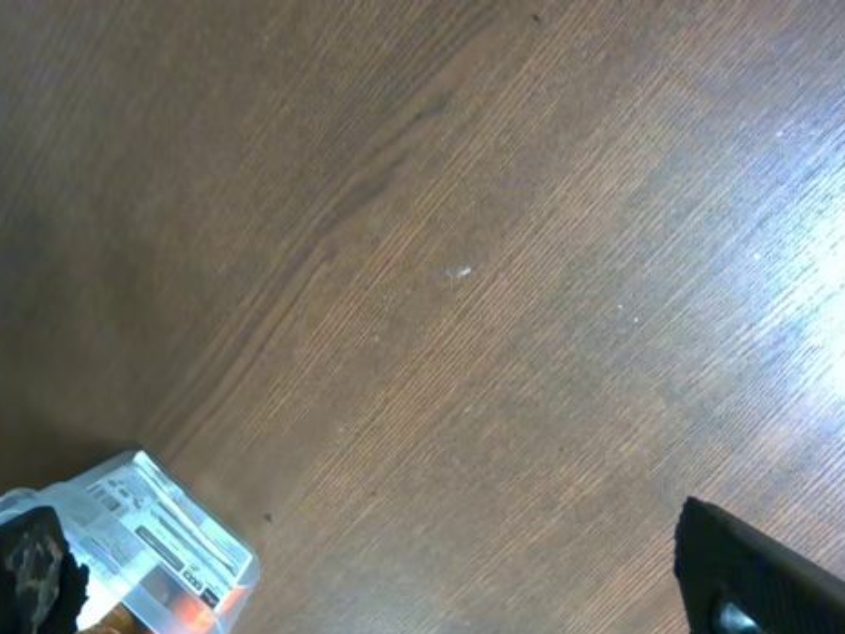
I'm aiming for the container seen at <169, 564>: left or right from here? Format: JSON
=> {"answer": "left"}
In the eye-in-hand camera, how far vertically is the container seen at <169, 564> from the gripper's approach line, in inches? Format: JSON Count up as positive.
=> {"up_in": -6.4}
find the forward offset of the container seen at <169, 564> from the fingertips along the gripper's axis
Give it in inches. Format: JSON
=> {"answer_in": 5.8}
